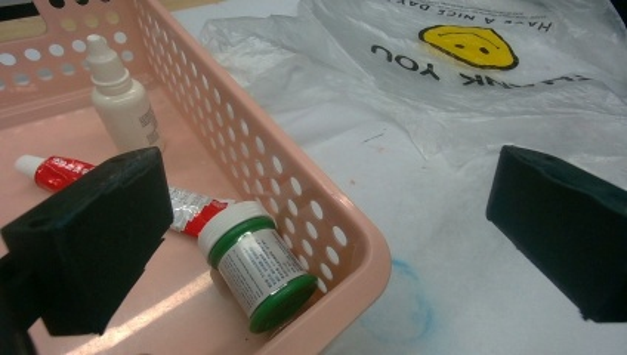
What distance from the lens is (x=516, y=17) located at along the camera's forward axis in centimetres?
43.8

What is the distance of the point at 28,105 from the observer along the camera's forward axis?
249 millimetres

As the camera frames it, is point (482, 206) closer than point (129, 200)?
No

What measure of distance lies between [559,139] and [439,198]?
0.478 feet

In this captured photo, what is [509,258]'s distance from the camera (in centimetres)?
20.9

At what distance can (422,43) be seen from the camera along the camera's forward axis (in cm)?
36.9

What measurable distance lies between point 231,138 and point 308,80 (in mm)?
150

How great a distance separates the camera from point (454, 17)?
0.422 metres

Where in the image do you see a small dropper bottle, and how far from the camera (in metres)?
(121,104), 0.191 metres

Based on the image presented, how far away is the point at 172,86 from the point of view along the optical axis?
0.248 m

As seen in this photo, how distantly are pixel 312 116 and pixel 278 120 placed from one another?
3.0 cm

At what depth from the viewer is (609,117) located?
0.307 meters

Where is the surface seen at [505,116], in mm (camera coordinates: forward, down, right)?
(302, -59, 181)

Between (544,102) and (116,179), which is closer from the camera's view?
(116,179)

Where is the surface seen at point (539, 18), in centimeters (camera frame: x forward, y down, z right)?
(44.1, -22.1, 31.2)

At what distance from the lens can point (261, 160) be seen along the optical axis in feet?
0.529

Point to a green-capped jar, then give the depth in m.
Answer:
(256, 268), 0.147 m

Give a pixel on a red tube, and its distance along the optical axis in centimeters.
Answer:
[58, 172], 19.5 centimeters

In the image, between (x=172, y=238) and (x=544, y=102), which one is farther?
(x=544, y=102)

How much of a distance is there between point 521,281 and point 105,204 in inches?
8.92
